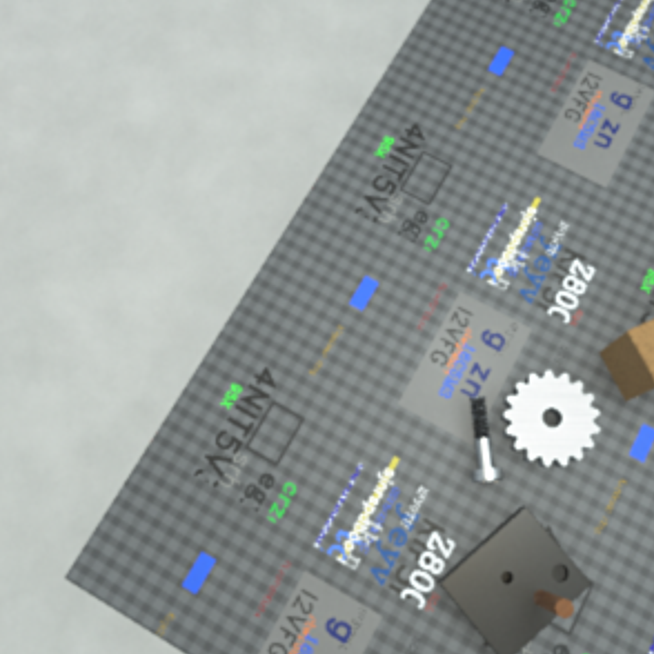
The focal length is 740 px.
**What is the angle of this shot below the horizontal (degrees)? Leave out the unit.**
75

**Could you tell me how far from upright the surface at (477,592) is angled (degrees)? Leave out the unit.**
90

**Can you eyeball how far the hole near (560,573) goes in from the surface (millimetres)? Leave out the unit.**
7

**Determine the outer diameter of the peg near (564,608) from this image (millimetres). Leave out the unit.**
9

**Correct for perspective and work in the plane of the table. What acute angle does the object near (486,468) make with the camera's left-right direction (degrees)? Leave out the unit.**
86

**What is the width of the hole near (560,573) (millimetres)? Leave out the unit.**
9

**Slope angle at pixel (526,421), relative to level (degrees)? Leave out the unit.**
0

